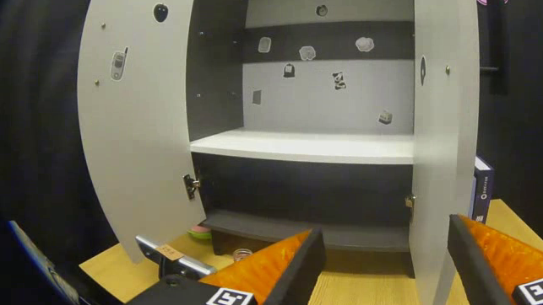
[request] in the picture how much farther away the spot at (374,72) is than the spot at (456,89)
Report lengths in centimeters.
[reply] 48.8 centimetres
[request] How far off is the spot at (475,73) from whoever took this picture (centimeters)?
[reply] 13.7 centimetres
[request] What distance is there between the spot at (475,73) and the spot at (391,283) (centimeters)?
[reply] 57.5 centimetres
